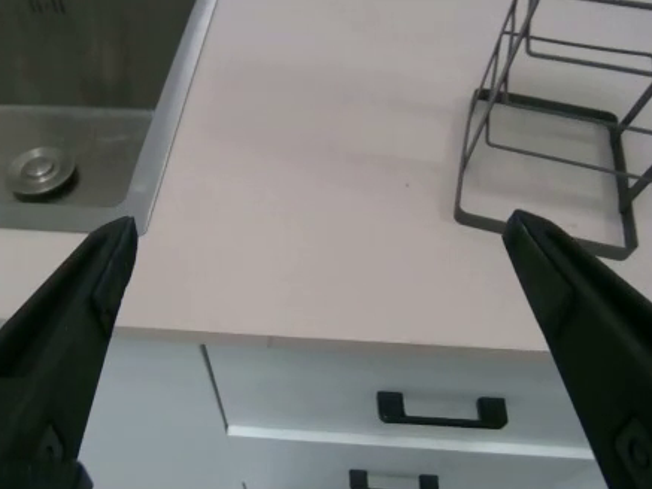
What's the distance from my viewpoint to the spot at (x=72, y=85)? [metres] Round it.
Approximately 0.64 metres.

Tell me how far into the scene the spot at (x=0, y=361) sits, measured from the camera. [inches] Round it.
Close to 3 inches.

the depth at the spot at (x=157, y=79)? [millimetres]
The camera is 623 millimetres from the spot at (x=157, y=79).

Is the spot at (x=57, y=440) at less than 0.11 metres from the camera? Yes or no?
yes

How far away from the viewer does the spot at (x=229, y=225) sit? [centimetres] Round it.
It's 32 centimetres away.

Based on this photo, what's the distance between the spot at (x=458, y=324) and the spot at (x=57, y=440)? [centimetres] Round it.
Approximately 24 centimetres.

